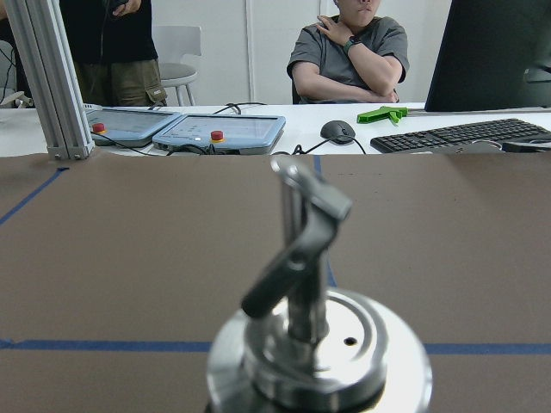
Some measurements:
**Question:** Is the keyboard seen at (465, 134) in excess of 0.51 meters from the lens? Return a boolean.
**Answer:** True

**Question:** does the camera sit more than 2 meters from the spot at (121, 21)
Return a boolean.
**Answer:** False

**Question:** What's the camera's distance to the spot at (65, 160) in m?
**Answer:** 0.645 meters

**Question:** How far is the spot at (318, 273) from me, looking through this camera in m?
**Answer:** 0.186 meters

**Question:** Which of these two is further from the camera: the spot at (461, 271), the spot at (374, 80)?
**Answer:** The spot at (374, 80)

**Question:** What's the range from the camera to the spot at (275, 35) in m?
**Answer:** 2.334 meters

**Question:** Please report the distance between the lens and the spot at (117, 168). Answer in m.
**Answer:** 0.630 meters

